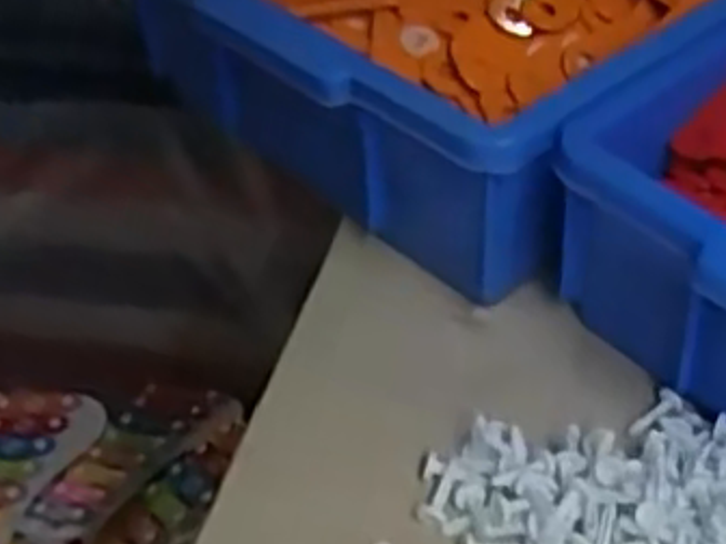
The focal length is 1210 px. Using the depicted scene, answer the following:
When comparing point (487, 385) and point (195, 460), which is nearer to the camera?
point (487, 385)

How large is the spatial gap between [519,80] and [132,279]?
0.700 metres

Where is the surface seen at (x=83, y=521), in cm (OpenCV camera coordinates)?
(-23.4, 21.0, 109.8)

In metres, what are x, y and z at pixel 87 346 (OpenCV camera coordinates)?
(-0.264, 0.070, 1.236)

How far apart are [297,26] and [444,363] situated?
0.474 ft

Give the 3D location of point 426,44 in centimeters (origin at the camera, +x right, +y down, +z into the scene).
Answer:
(2.8, -9.9, 52.2)

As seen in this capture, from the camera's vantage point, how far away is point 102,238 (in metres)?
1.118

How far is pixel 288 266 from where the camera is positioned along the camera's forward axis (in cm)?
103.2

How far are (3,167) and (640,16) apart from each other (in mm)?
732

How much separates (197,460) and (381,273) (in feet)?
2.190

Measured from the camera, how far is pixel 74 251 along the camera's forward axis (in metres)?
1.146

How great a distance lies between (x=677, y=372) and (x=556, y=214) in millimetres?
79

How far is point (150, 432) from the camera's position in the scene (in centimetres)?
118.2

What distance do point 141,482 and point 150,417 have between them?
0.319 feet

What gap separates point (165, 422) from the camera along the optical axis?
1.211 m

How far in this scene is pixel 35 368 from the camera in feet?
4.158

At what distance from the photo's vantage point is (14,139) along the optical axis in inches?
44.17

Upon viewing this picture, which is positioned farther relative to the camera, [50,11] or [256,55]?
[50,11]

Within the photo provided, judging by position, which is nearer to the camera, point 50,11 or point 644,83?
point 644,83

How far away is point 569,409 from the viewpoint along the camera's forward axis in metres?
0.462

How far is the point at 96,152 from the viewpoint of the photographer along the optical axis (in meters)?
1.091
